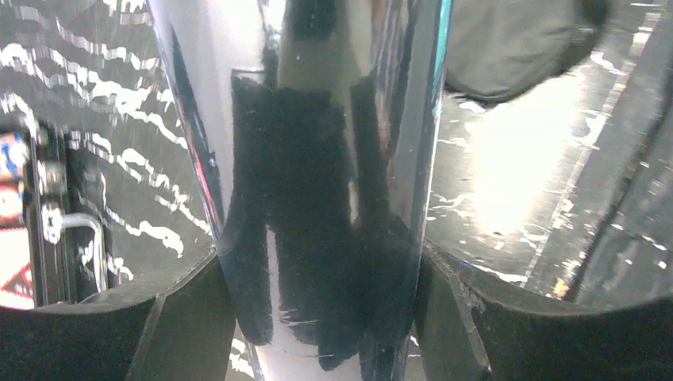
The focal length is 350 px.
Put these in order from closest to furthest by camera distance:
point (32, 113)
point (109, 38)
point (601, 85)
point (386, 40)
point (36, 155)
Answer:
1. point (386, 40)
2. point (601, 85)
3. point (36, 155)
4. point (109, 38)
5. point (32, 113)

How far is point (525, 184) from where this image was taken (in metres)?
0.258

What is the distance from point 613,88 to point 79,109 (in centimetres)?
47.7

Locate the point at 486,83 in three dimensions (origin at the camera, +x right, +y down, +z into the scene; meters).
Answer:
(0.114, -0.081, 0.250)

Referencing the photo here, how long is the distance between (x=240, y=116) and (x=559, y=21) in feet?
0.869

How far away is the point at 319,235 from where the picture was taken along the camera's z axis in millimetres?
75

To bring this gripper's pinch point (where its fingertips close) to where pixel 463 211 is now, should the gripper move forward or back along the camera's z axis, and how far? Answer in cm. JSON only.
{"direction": "forward", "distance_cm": 11.9}

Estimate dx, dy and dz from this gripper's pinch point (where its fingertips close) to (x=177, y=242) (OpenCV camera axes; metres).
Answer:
(-0.143, 0.028, 0.176)

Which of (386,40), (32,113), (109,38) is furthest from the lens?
(32,113)

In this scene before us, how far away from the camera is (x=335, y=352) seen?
92mm

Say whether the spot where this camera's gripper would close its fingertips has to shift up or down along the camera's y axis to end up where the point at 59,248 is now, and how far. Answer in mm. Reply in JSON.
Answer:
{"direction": "down", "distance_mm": 34}

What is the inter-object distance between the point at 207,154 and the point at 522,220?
255 mm

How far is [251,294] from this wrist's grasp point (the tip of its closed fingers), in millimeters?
74

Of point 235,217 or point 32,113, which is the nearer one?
point 235,217

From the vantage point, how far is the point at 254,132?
6.5 cm

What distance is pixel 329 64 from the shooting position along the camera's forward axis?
59 mm

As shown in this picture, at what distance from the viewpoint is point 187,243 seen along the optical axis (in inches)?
12.73

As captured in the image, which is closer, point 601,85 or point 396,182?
point 396,182

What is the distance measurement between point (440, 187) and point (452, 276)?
0.195 m

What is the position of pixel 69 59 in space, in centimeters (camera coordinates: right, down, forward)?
(-27.4, -14.2, 35.7)

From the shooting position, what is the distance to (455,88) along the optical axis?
267mm

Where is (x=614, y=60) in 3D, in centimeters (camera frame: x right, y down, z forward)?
(20.6, -9.6, 24.6)

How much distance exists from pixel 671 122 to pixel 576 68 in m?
0.074

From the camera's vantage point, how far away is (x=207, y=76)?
6.2cm

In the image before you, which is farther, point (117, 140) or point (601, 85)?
point (117, 140)

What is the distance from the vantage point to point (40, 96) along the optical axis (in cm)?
36.6
